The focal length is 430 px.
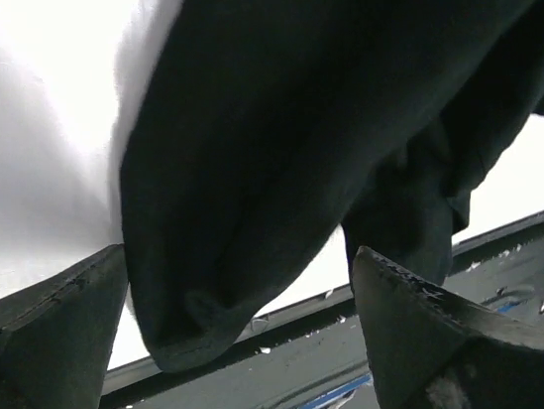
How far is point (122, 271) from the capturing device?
0.435 feet

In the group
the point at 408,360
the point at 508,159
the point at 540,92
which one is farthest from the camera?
the point at 508,159

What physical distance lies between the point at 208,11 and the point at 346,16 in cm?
5.0

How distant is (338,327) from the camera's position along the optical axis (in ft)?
0.793

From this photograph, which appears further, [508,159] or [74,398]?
[508,159]

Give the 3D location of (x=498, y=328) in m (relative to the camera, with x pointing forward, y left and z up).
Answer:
(0.079, -0.040, -0.022)

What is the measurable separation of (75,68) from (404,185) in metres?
0.134

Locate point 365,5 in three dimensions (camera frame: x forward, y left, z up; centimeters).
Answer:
(15.1, -3.2, 7.0)

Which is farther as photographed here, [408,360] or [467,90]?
[467,90]

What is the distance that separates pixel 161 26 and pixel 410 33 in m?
0.080

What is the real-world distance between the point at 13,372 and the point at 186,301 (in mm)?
96

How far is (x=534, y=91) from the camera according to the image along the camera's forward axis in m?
0.175

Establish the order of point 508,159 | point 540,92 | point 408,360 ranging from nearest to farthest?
point 408,360, point 540,92, point 508,159

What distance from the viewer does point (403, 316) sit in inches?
3.87

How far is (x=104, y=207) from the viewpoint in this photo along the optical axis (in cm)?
14.0

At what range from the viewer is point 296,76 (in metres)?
0.152

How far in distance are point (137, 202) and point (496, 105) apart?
0.480 feet

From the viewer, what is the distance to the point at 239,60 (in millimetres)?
140

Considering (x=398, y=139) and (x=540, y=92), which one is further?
(x=540, y=92)

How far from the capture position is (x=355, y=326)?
25.0 centimetres

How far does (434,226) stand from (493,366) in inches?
5.01

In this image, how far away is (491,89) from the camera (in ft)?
0.585

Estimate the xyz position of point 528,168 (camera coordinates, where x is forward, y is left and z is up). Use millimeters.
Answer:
(278, -161, 23)
